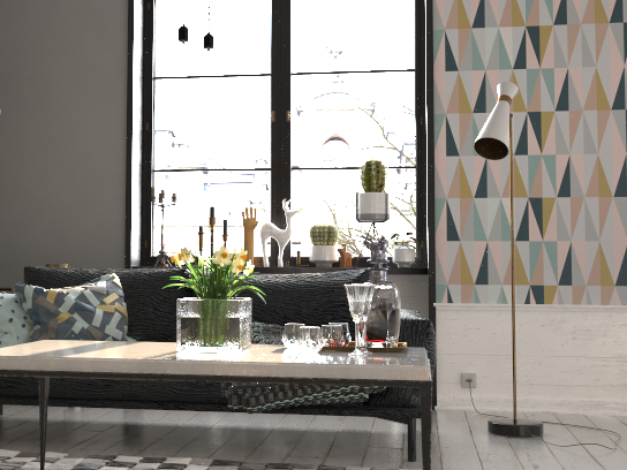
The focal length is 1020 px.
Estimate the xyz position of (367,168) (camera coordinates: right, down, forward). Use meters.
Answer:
(0.31, -0.39, 5.96)

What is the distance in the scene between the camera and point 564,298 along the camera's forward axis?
5.85m

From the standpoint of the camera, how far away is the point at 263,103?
3745cm

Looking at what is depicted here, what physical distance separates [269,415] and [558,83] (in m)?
2.47

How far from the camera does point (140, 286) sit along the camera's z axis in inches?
195

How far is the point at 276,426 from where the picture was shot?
5116mm

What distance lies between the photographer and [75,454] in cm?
425

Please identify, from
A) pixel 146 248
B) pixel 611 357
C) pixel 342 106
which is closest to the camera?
pixel 611 357

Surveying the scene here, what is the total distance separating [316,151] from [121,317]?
32.6 metres

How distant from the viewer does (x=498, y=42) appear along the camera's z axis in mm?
5931

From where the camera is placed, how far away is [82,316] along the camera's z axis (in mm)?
4688

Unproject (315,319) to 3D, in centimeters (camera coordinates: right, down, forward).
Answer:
(0, 40, 482)

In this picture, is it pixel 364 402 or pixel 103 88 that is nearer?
pixel 364 402

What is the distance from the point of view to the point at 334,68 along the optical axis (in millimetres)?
37218

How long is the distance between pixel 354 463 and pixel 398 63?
110 ft

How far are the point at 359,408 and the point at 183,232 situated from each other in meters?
33.7

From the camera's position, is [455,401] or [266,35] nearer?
[455,401]

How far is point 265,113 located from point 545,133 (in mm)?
31941

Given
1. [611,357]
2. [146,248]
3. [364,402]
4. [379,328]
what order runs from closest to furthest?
[379,328]
[364,402]
[611,357]
[146,248]

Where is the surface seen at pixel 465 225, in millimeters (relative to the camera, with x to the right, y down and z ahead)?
(856, -59, 5918)

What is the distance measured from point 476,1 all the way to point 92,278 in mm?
2732

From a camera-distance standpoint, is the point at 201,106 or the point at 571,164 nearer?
the point at 571,164

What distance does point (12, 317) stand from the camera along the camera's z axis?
4.63m
